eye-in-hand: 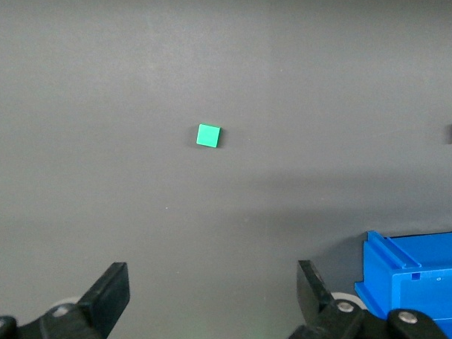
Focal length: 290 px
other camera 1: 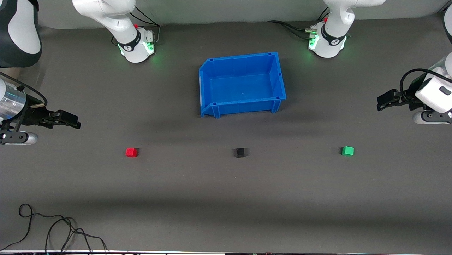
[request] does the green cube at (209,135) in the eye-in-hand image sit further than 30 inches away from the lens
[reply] no
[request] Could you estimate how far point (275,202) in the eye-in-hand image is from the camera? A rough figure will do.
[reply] 22 inches
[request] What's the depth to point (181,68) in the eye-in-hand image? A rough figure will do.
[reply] 21 inches
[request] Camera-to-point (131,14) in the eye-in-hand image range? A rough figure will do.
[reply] 20 inches
